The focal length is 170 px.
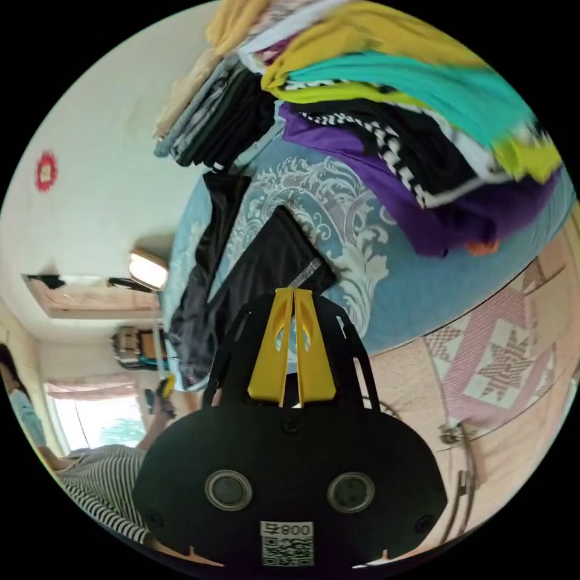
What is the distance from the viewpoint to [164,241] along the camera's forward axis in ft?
3.523

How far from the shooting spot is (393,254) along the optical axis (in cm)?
18.0

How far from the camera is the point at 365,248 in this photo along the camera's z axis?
20.4 cm

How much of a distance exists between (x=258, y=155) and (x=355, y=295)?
1.563ft

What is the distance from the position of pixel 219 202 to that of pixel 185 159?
18.6 cm

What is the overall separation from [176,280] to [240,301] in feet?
2.796

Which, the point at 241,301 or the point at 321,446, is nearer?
the point at 321,446

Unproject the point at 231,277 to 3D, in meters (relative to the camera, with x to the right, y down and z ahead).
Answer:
(-0.157, -0.045, 0.425)

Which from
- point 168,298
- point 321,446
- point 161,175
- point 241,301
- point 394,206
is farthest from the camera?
point 168,298

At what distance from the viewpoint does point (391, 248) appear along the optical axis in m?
0.181

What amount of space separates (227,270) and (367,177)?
0.409m

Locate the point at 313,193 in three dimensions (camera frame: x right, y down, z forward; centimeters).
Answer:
(3.9, -17.7, 26.5)

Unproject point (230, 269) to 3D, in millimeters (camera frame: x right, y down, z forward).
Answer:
(-168, -71, 446)

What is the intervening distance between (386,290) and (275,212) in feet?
0.840

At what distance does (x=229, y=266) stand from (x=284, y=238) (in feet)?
0.723

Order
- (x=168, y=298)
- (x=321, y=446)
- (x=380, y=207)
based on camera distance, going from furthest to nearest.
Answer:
1. (x=168, y=298)
2. (x=380, y=207)
3. (x=321, y=446)

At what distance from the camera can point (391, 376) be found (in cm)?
67.4

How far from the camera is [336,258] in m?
0.234

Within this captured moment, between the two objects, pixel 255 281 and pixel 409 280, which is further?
pixel 255 281

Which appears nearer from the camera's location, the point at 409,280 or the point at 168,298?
the point at 409,280

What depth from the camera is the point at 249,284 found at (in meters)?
0.368

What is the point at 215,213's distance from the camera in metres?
0.517

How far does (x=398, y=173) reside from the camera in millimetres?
111
